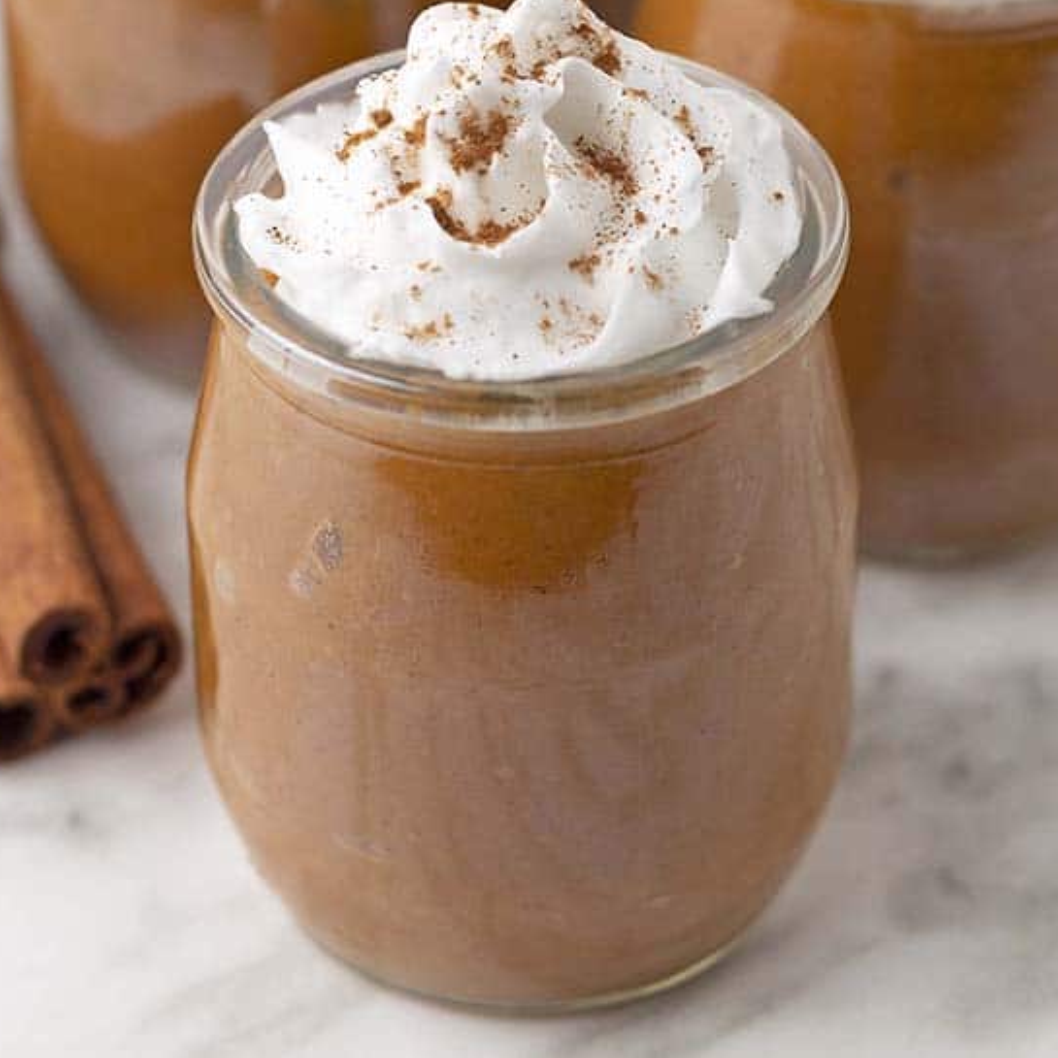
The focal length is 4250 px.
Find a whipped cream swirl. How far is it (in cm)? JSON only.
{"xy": [525, 198], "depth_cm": 42.6}
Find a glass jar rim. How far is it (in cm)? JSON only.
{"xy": [513, 395], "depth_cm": 40.9}
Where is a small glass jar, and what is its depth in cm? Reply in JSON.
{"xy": [523, 624], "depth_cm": 42.2}
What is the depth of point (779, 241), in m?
0.430
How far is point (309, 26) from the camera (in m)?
0.517
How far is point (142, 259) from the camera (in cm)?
54.3
